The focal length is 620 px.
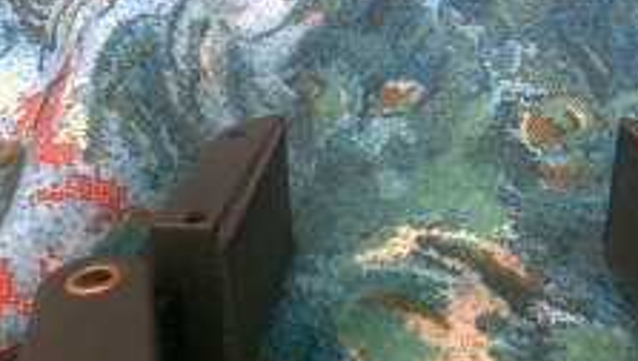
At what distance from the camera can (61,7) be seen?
0.456 feet

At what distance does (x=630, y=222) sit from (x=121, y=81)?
98 millimetres

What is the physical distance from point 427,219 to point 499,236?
0.013 metres

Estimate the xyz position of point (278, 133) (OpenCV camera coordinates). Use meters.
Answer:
(-0.006, -0.007, 0.091)

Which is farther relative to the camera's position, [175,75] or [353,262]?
[175,75]

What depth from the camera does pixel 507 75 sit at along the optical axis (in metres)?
0.120

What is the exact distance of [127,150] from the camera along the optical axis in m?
0.121

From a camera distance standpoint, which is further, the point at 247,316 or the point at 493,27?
the point at 493,27

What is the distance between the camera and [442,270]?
10.4 centimetres

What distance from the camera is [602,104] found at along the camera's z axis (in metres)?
0.114

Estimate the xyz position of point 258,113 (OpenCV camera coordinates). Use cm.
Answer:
(-1.1, -1.3, 12.2)

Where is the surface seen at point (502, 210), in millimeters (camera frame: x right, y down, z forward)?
(33, 5, 108)

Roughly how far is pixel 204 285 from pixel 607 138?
0.263 ft

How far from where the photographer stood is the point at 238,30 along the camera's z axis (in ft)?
0.431

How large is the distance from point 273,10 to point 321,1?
0.011 meters

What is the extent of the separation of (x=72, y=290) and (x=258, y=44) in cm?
7.4

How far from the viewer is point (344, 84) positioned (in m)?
0.123

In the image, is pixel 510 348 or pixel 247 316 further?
pixel 510 348

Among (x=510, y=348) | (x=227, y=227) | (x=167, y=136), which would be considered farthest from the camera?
(x=167, y=136)

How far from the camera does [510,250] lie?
105mm

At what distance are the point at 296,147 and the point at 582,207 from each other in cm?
5.4

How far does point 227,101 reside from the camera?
0.409 feet

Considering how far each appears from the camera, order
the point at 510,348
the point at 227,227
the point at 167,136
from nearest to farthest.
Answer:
the point at 227,227, the point at 510,348, the point at 167,136
